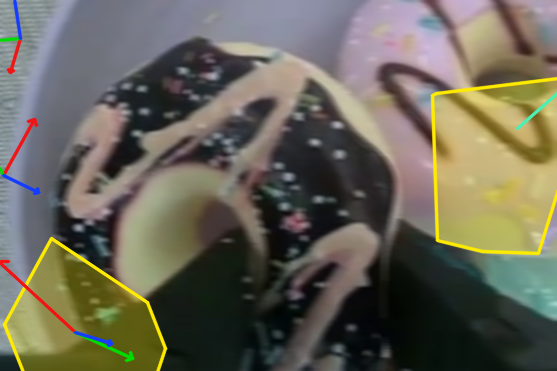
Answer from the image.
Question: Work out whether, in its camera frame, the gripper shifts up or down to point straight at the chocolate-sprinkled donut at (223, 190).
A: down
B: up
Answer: B: up

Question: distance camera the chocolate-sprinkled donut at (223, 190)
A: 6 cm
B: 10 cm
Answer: B: 10 cm

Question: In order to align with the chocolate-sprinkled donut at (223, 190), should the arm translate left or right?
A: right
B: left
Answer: B: left

